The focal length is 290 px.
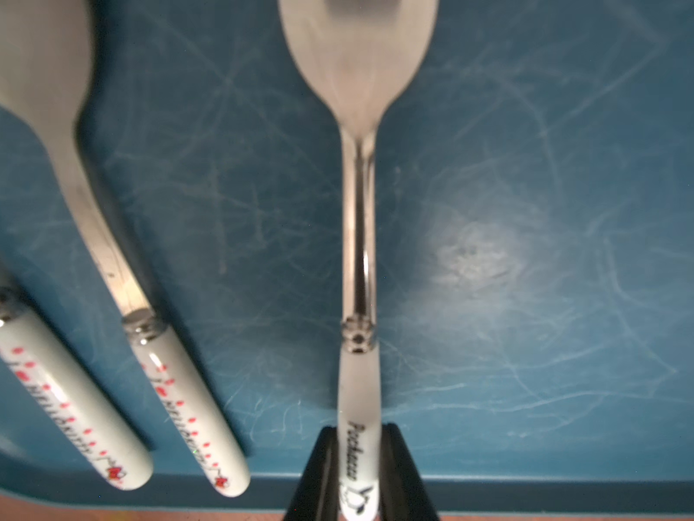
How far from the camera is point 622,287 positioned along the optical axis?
0.238 feet

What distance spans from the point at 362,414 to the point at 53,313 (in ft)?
0.309

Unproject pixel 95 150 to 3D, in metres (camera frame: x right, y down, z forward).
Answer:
(-0.053, -0.022, 0.064)

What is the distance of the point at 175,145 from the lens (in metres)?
0.063

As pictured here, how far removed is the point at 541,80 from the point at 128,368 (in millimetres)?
136

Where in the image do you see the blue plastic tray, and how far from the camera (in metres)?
(581, 179), 0.060 metres

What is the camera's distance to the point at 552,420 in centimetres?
10.5

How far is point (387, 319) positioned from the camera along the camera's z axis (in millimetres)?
84

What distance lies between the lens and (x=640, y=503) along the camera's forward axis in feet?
0.419

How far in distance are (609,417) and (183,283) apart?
0.151 metres

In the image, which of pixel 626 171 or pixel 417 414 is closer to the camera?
pixel 626 171

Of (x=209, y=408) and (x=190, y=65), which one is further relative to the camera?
(x=209, y=408)

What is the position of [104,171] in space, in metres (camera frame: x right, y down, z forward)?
(-0.053, -0.018, 0.067)

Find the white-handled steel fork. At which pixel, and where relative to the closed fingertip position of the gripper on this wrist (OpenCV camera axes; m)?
[357, 271], offset (-0.003, -0.048, -0.025)

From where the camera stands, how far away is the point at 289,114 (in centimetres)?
5.8

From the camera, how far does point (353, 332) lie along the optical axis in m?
0.075

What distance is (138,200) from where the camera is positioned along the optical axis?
0.229 feet

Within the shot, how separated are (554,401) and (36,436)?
206 millimetres
